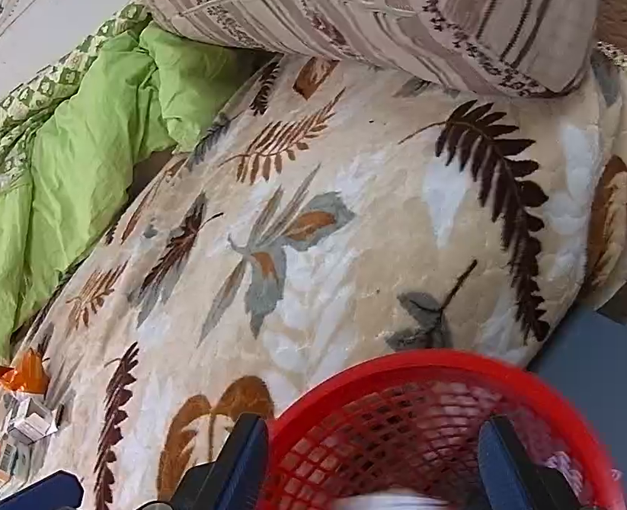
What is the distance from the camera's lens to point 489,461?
10.0 cm

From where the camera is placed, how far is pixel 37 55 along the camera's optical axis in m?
0.929

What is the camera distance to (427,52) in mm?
323

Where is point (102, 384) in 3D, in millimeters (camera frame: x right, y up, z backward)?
(-225, -129, -444)

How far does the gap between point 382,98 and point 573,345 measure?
0.979 feet

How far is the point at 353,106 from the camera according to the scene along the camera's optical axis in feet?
1.592

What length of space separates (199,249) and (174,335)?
0.370 feet

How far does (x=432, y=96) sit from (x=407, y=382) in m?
0.272

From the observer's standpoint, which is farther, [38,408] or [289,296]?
[38,408]

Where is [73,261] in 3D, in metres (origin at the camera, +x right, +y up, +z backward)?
(-0.446, -0.002, -0.786)

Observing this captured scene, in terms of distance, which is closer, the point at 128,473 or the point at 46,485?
the point at 46,485

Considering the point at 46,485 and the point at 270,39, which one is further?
the point at 270,39

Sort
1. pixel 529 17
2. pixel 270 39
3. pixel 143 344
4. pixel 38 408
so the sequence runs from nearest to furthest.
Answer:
pixel 529 17 → pixel 143 344 → pixel 38 408 → pixel 270 39

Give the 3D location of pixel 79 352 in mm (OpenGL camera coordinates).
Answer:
(-300, -115, -532)

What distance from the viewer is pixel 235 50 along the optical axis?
31.53 inches

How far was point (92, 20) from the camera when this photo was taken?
0.963m

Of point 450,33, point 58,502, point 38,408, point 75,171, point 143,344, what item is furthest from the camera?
point 75,171

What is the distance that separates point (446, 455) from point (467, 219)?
5.99 inches

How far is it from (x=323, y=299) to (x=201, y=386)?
11.1cm

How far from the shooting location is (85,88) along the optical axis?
0.802 meters

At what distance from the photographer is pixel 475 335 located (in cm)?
28.4

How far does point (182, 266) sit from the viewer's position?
0.484 m

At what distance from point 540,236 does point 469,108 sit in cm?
12.4
